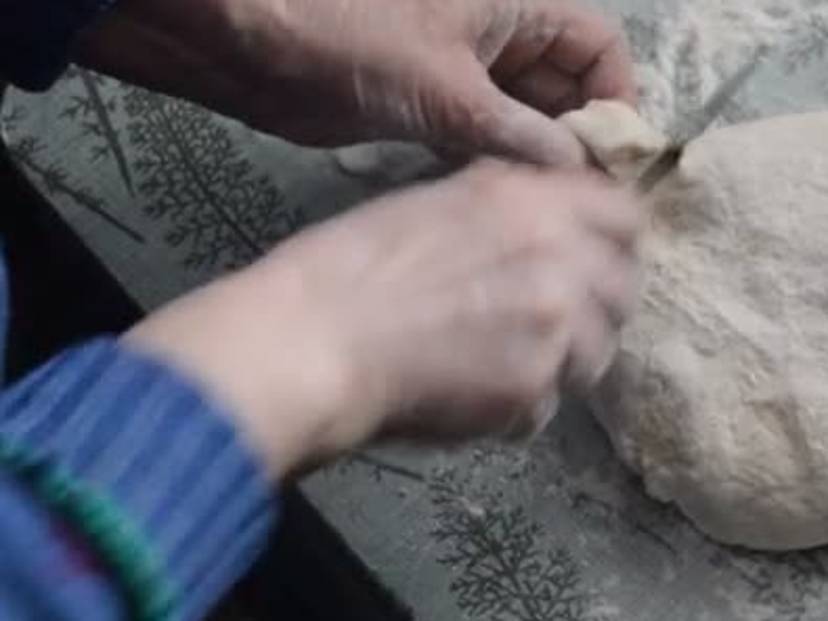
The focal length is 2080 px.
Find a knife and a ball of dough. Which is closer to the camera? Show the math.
Knife: pixel (699, 124), depth ≈ 89.5 cm
Ball of dough: pixel (803, 326), depth ≈ 80.2 cm
Comparison: 80.2 < 89.5
Closer: ball of dough
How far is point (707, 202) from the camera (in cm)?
82.1
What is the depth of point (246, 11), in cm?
78.9
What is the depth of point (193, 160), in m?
0.882
